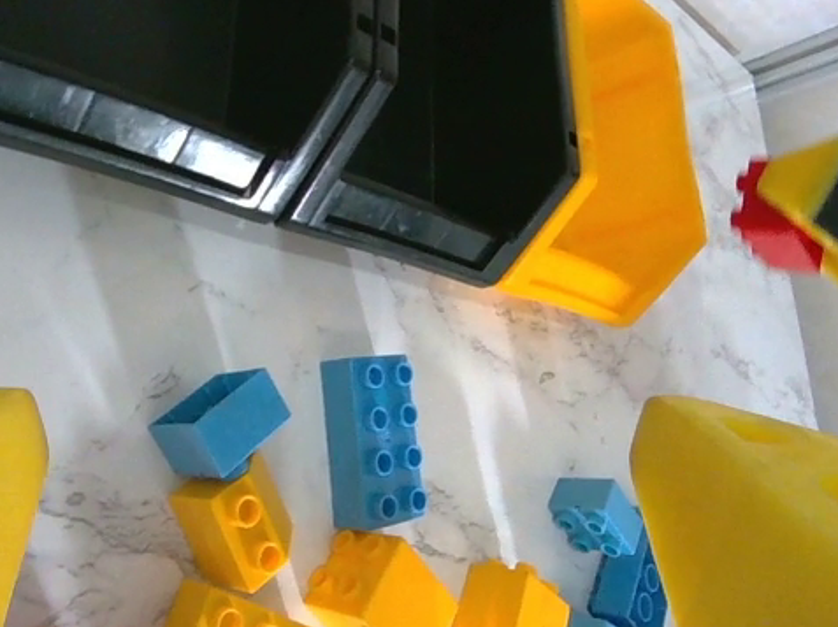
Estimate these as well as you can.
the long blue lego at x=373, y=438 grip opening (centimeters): 3.6
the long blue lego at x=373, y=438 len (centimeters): 6.1
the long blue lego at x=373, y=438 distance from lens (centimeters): 26.4
